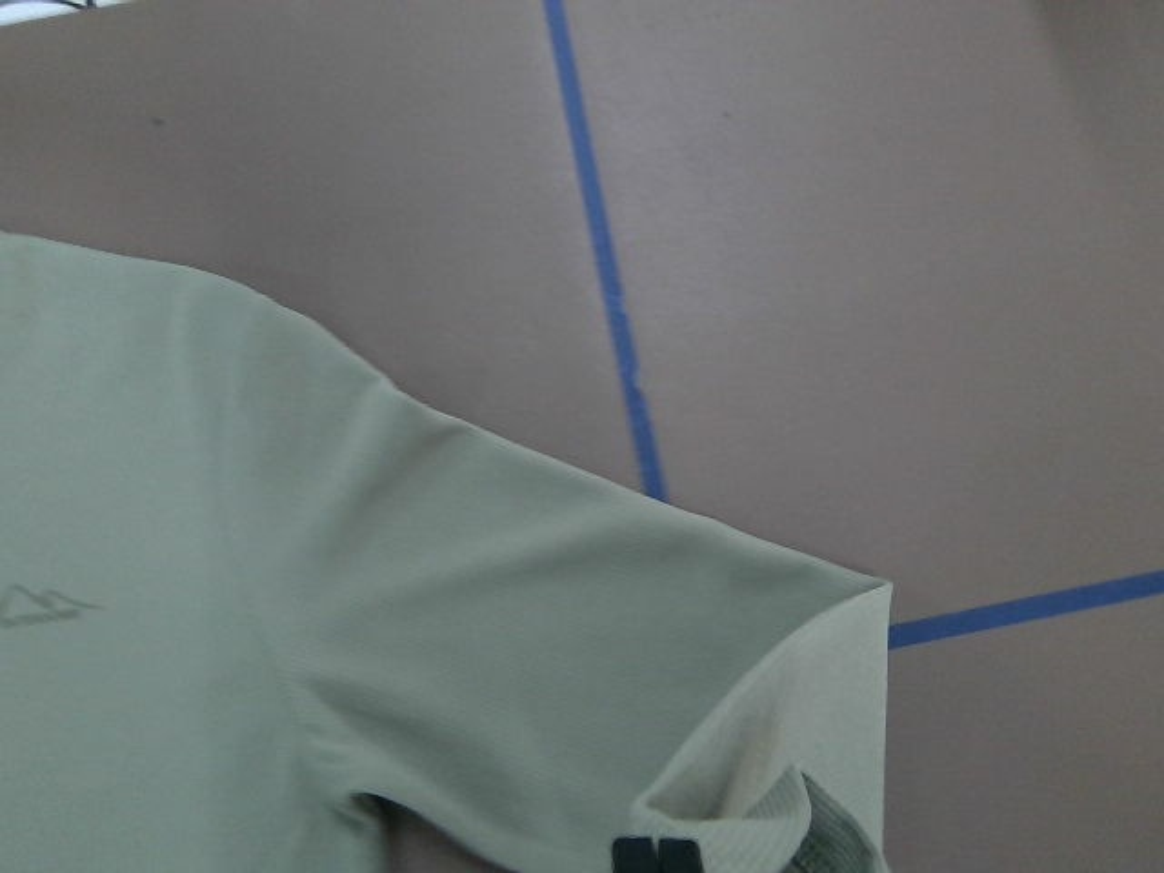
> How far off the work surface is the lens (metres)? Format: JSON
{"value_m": 0.381}
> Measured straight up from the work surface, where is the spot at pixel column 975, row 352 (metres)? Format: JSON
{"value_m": 0.000}
